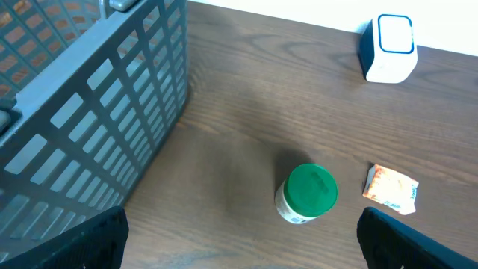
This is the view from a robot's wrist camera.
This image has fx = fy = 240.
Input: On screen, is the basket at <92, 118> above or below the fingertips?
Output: The basket at <92, 118> appears above the fingertips in the camera image.
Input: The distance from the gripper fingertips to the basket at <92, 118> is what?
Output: 0.160 meters from the fingertips.
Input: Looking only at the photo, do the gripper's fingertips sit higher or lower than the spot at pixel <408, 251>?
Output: In the photo, the gripper's fingertips appear higher than the spot at pixel <408, 251>.
